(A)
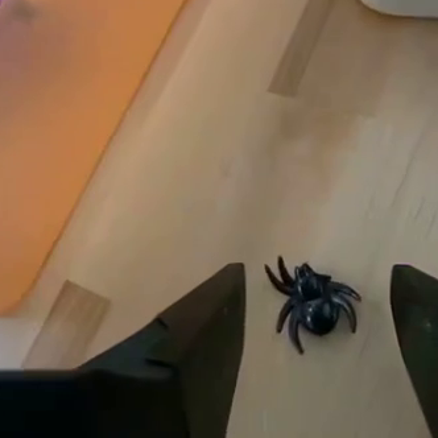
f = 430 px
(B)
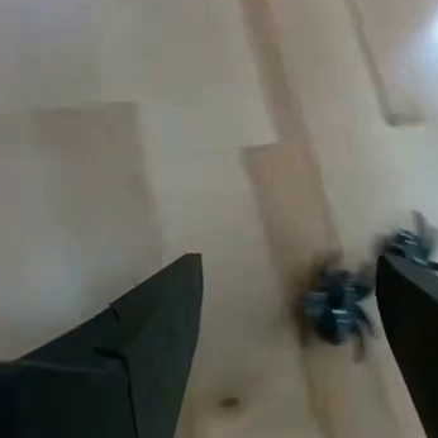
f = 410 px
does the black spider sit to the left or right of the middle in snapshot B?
Right.

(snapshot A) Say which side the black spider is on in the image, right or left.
Right.

